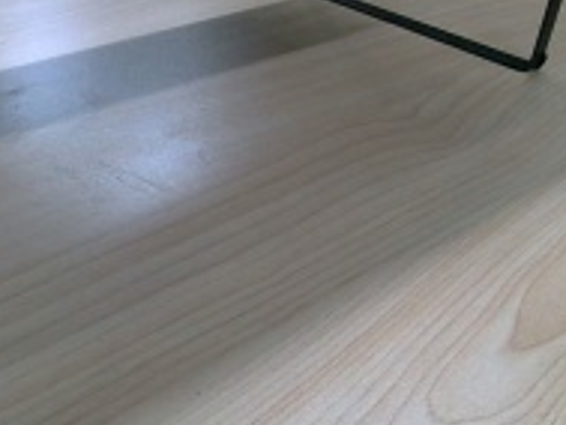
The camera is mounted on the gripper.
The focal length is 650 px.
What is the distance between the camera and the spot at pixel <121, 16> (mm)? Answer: 452 mm
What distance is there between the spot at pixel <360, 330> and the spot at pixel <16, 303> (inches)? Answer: 4.4 in
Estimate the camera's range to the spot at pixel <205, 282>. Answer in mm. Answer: 221 mm
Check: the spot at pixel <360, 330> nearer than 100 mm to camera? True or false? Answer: False
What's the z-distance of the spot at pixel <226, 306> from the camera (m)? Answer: 0.213 m
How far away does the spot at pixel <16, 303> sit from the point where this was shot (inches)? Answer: 8.0 in
